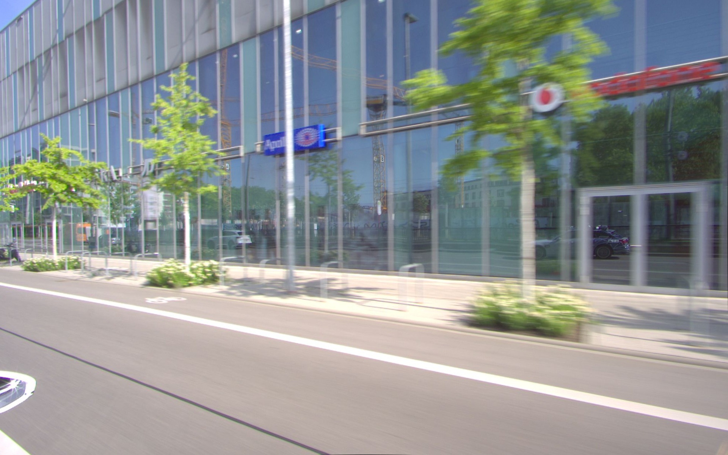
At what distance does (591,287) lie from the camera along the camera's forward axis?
913cm

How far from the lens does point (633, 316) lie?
6737mm

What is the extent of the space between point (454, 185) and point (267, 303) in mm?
4789

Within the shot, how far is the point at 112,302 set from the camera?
840 cm

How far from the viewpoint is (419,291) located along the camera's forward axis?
8114mm

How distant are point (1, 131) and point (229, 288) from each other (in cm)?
3585

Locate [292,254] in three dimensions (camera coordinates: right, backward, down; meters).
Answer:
(-1.84, -9.48, 0.50)

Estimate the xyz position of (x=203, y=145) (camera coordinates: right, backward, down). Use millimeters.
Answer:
(-5115, -11845, -2727)

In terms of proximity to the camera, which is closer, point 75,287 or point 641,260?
point 641,260

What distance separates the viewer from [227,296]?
9.24 metres

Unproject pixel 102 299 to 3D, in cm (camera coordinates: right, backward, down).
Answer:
(-616, -875, 147)

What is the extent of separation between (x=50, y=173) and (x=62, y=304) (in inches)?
461

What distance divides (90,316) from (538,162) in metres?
12.3

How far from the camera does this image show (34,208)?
27.7 metres

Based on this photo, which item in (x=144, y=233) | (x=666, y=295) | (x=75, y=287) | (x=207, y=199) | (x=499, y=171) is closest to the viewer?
(x=499, y=171)

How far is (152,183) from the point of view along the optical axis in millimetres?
11741

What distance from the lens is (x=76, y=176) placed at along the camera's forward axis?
17.3 m

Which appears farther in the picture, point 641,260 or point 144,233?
point 144,233

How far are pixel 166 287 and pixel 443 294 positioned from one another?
7815 mm

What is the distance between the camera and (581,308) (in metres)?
6.52

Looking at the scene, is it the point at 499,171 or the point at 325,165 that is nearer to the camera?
the point at 499,171

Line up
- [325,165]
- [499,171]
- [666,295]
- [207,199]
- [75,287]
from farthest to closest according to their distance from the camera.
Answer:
[207,199] > [325,165] > [75,287] > [666,295] > [499,171]

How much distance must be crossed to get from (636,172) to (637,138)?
748 millimetres
